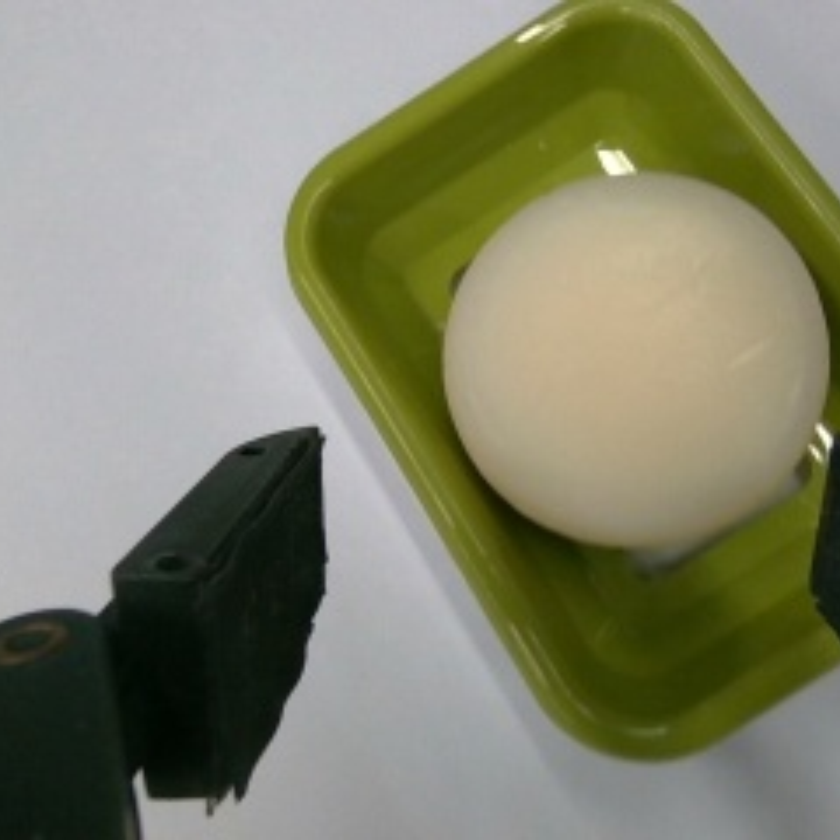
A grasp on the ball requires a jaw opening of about 6.5 cm.
